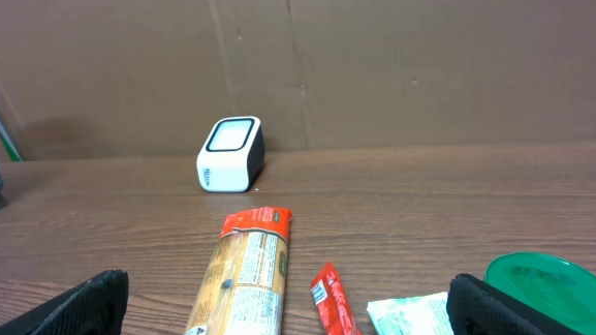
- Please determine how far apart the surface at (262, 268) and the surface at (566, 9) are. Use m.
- 0.535 metres
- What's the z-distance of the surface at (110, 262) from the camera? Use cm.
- 42.0 centimetres
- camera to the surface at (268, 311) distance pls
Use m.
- 0.283 metres
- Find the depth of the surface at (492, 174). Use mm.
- 480 millimetres
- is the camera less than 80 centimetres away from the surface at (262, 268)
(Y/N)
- Y
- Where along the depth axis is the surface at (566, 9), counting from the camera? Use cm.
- 47.0 centimetres
